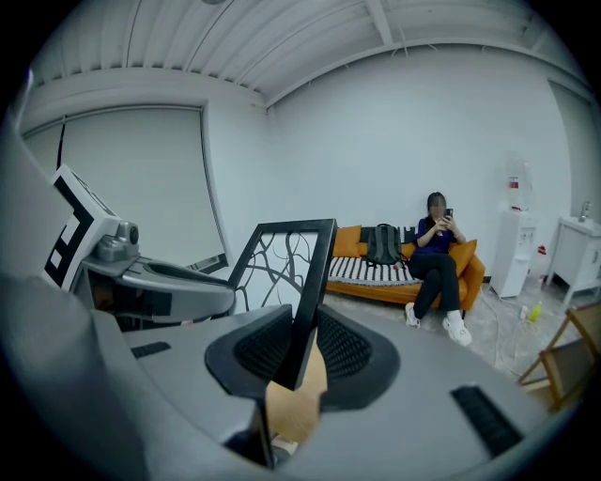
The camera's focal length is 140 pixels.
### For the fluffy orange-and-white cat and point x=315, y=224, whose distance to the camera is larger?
Fluffy orange-and-white cat not found.

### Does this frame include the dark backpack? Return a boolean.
True

